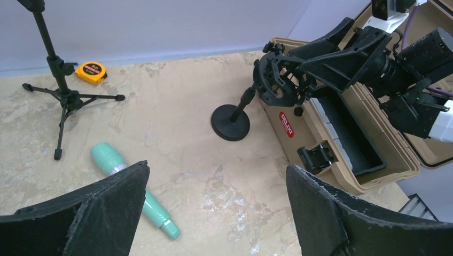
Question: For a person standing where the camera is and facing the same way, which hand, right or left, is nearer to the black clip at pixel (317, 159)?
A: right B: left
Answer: A: right

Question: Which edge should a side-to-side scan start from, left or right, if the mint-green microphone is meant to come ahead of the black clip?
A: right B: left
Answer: B: left

